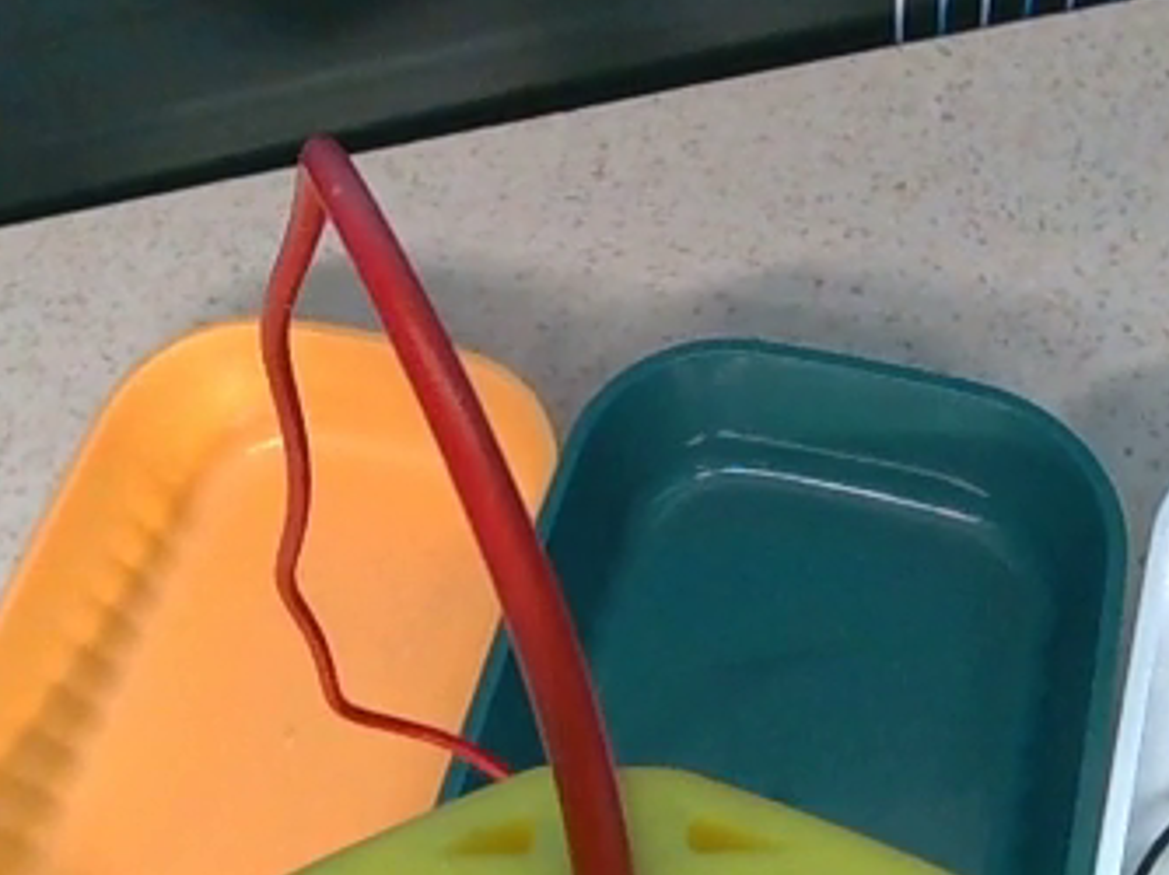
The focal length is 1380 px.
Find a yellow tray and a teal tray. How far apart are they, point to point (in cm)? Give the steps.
Yellow tray: pixel (138, 761), depth ≈ 45.4 cm
Teal tray: pixel (845, 568), depth ≈ 45.0 cm
Offset across the image ≈ 24.3 cm
Depth offset = 45.4 - 45.0 = 0.4 cm
Total distance = sqrt(offset across the image^2 + depth offset^2) = sqrt(24.3^2 + 0.4^2) = 24.3 cm
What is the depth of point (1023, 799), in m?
0.401
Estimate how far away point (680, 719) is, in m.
0.433
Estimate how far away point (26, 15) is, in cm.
52.0
